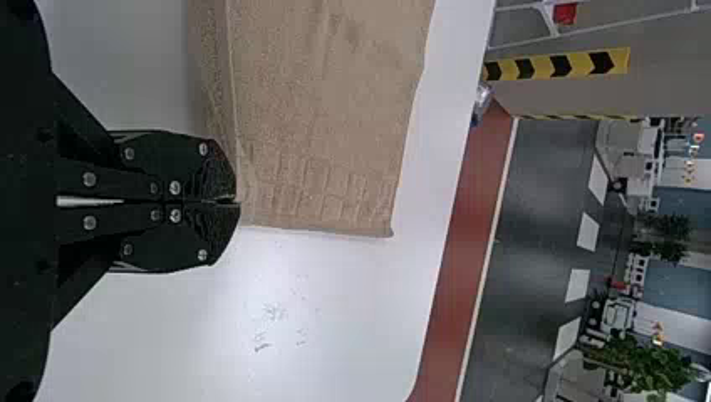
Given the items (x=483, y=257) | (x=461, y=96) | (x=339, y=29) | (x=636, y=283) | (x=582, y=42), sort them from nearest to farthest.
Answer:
(x=339, y=29) < (x=461, y=96) < (x=582, y=42) < (x=483, y=257) < (x=636, y=283)

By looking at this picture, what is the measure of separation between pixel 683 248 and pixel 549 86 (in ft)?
43.16

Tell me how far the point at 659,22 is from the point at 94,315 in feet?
7.47

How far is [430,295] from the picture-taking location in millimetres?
580

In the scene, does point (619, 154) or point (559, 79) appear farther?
point (619, 154)

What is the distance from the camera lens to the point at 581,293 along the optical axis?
6912 mm

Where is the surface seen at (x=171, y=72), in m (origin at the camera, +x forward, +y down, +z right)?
(0.259, -0.091, -0.136)

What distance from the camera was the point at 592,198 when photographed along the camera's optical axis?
6.39m

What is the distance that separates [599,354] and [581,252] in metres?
2.44

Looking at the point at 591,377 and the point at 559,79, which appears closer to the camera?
the point at 559,79

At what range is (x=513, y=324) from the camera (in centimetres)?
384.5

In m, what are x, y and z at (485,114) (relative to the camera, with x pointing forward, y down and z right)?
(2.533, -0.592, 0.868)

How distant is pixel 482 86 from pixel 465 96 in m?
1.72

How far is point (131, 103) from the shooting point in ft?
0.80

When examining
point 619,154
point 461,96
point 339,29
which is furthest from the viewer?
point 619,154

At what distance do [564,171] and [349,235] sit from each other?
4903 mm

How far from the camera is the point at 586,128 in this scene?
5183 mm

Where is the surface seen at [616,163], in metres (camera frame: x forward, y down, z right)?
(6.996, -0.701, 4.949)

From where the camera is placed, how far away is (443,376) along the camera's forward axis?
8.726 ft

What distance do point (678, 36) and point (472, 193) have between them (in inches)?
52.05

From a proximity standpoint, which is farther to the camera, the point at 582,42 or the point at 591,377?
the point at 591,377

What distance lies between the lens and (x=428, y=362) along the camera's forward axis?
7.975 feet

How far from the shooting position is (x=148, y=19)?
245mm
